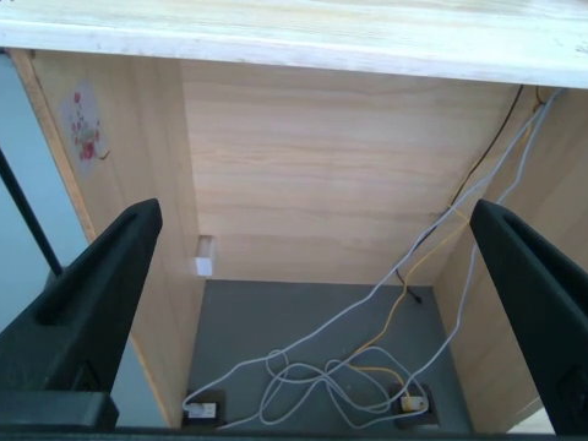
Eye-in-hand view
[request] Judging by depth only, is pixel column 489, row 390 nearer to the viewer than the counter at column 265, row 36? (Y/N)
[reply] N.
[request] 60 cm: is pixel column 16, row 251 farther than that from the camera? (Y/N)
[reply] Y.
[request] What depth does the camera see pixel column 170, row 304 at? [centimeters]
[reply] Pixel column 170, row 304 is at a depth of 85.1 cm.
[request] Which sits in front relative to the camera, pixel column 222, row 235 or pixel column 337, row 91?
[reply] For pixel column 222, row 235 versus pixel column 337, row 91, closer to the camera is pixel column 337, row 91.
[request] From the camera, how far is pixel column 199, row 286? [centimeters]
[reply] The z-distance from the camera to pixel column 199, row 286 is 119.7 cm.
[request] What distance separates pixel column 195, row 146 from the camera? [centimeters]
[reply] The depth of pixel column 195, row 146 is 97.5 cm.
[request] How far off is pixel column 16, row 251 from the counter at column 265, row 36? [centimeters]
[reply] Measured point to point, the counter at column 265, row 36 and pixel column 16, row 251 are 134.6 cm apart.
